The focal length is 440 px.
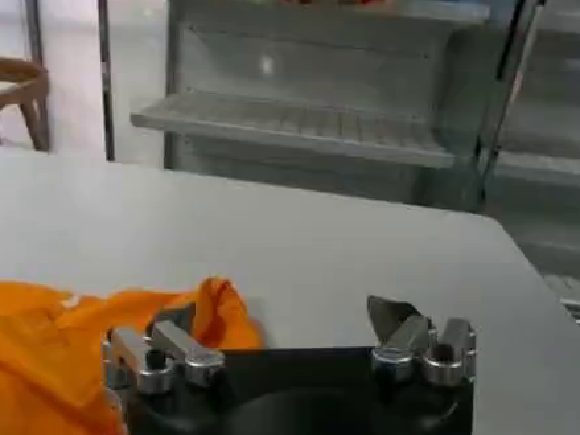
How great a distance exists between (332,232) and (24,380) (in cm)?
36.1

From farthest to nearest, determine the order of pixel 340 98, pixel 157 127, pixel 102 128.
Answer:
pixel 102 128
pixel 340 98
pixel 157 127

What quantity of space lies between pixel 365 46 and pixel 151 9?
67.2 centimetres

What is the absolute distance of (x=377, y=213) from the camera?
61.3cm

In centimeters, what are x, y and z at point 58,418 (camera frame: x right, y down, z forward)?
(-14.2, 12.3, 26.1)

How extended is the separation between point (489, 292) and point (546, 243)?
121.3 cm

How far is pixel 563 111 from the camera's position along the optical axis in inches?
52.15

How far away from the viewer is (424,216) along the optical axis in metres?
0.62

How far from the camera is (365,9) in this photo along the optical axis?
3.419 ft

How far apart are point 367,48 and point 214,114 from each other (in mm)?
544

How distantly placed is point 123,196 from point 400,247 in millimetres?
360

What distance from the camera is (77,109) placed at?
1870mm

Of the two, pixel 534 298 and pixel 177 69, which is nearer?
pixel 534 298

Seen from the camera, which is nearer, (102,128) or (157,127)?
(157,127)

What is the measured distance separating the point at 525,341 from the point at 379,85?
1.20 m

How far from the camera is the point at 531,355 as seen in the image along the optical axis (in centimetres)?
37.8

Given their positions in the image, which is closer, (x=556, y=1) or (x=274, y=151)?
(x=556, y=1)

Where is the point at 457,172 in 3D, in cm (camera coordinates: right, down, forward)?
(44.6, -12.0, 118.1)

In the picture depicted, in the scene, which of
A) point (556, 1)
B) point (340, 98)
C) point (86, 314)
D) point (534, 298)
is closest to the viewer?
point (86, 314)

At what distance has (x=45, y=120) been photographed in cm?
189.3

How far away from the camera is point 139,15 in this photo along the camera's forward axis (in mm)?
1216

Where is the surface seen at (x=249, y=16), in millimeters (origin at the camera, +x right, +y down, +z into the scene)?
(-135, -653, 1419)

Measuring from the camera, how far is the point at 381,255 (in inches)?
19.90
